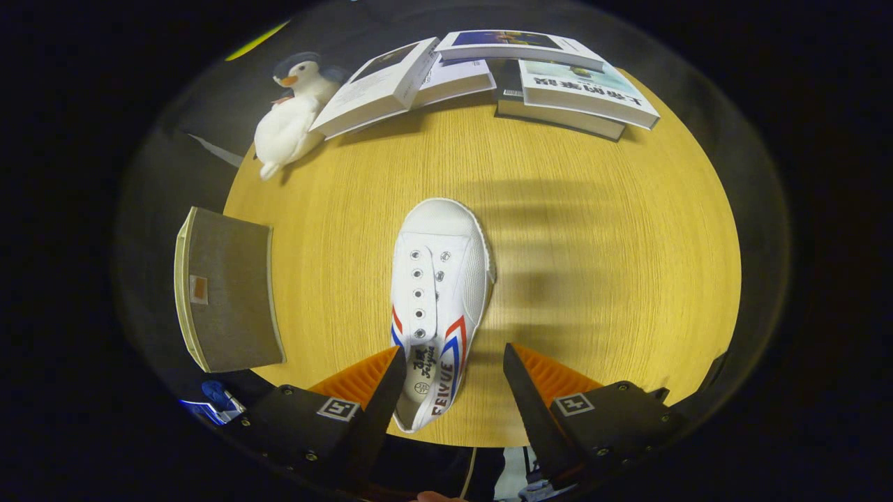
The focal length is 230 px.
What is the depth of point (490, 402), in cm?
20.1
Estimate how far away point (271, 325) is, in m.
0.269
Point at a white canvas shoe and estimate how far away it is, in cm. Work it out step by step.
Pixel: (444, 270)
Edge pixels: (392, 313), (481, 318)
Apparent size = sqrt((481 - 392)**2 + (318 - 313)**2) = 89 px
Physical size ~ 7.2 cm
Distance from the camera = focal length * physical size / apparent size = 230 * 7.2 / 89 = 18.6 cm
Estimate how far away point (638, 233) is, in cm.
18.4
